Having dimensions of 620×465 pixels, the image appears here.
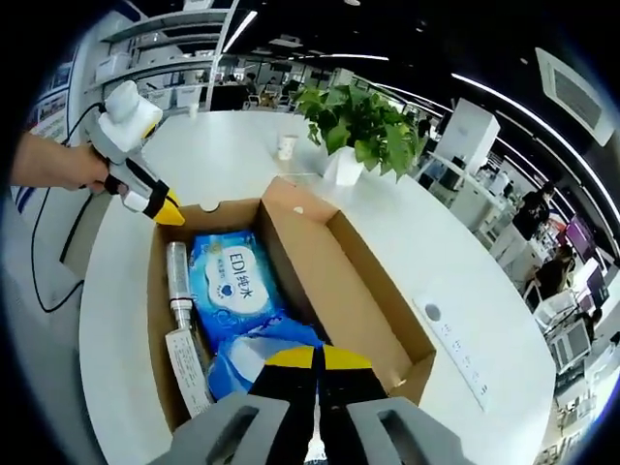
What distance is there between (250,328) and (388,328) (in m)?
0.191

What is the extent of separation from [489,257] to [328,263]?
76.8 centimetres

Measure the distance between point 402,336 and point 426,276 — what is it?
0.666 ft

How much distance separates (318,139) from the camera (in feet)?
1.744

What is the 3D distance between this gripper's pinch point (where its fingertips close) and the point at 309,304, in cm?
7.4

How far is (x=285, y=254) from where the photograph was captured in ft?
0.759

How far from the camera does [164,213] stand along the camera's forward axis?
7.89 inches

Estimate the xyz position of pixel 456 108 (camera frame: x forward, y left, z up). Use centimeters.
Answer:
(326.7, -343.1, 352.1)

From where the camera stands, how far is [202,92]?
142.9 centimetres

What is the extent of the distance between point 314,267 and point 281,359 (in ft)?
0.553

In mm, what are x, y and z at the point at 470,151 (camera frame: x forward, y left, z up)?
(3447, -3609, 2338)

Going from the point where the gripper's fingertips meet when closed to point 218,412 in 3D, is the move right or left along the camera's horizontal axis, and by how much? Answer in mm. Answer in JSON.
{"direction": "left", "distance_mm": 44}

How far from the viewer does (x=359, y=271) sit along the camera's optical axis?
330 millimetres

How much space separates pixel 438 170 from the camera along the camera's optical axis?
10.509 ft

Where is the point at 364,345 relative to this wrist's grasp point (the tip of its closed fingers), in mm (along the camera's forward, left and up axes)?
(82, -41, -52)

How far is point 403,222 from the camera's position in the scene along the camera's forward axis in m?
0.553

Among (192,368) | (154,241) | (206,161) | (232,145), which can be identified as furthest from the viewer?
(232,145)

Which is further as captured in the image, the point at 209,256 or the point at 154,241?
the point at 209,256

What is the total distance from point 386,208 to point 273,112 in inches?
52.37

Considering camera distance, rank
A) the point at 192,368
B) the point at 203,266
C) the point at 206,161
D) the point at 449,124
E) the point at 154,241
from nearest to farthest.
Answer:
1. the point at 192,368
2. the point at 154,241
3. the point at 203,266
4. the point at 206,161
5. the point at 449,124

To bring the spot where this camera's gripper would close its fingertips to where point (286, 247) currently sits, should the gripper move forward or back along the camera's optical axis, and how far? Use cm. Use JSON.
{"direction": "forward", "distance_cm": 10.8}

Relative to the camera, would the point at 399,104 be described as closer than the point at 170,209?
No

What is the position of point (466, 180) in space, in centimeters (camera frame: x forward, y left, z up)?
(225.3, -212.5, 99.6)

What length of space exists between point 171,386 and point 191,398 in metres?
0.023

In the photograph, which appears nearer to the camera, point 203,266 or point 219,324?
point 219,324

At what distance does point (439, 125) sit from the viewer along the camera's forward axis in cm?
416.6

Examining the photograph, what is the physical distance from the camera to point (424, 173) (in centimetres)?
328.0
